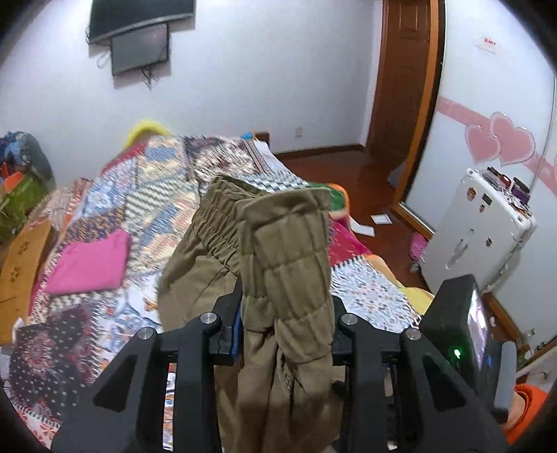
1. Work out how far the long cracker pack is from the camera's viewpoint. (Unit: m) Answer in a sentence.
This image doesn't seem to have a long cracker pack in it.
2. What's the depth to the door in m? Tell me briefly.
Estimated at 1.34 meters.
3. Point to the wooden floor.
(348, 167)
